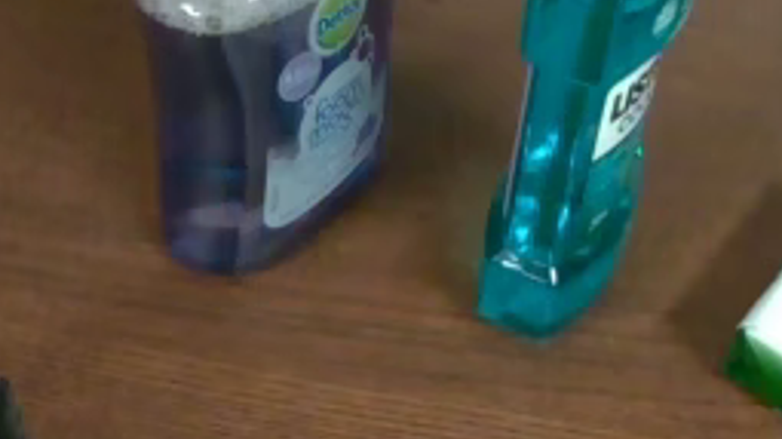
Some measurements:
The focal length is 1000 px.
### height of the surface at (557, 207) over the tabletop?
around 5.6 cm

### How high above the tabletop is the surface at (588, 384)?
around 0.0 cm

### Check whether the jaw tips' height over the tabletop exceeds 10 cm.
yes

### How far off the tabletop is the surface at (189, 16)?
around 9.5 cm

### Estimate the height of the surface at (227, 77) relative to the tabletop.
around 7.9 cm

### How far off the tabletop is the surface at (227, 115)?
around 6.6 cm

